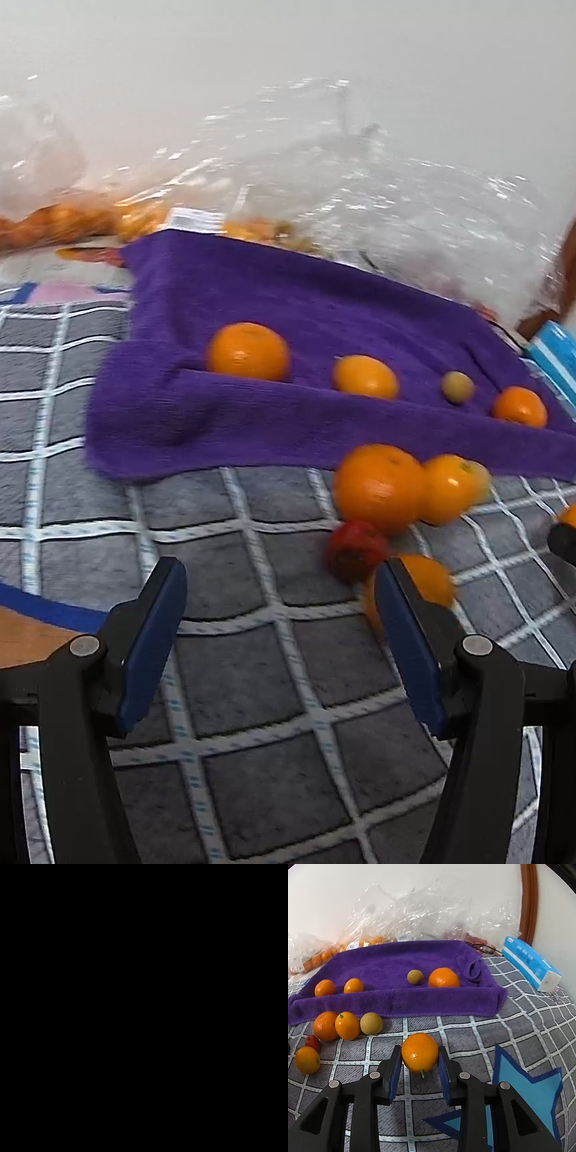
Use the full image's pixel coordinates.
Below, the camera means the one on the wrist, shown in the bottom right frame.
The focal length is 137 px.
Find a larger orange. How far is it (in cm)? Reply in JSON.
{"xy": [444, 978], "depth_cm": 16.8}
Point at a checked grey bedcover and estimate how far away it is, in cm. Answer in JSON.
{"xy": [472, 1032], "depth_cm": 15.4}
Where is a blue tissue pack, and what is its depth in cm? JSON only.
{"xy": [530, 963], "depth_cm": 20.2}
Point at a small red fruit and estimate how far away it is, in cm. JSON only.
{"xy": [313, 1042], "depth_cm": 13.1}
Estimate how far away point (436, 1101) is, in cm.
10.1
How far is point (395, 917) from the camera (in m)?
0.32
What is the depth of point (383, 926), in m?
0.34
